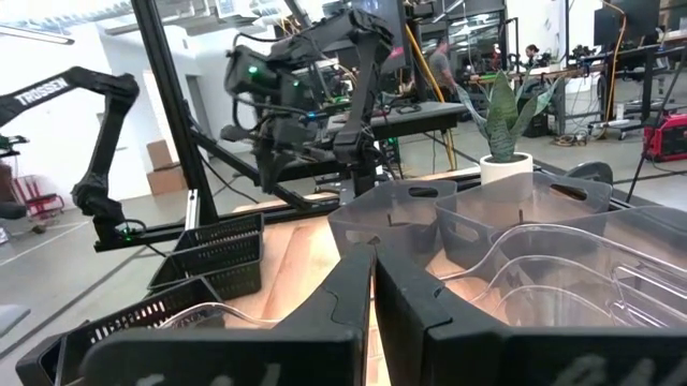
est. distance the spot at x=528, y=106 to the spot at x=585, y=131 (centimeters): 382
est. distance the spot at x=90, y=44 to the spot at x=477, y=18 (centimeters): 476
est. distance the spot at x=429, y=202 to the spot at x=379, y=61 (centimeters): 35
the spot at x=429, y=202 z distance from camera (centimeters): 61
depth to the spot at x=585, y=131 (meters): 3.66
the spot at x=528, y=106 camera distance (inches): 24
